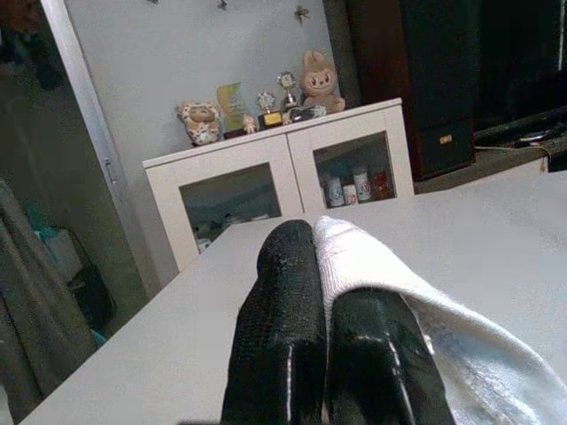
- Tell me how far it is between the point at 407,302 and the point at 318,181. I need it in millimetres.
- 950 mm.
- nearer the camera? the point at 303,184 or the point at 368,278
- The point at 368,278.
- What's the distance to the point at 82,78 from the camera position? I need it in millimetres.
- 1162 mm.
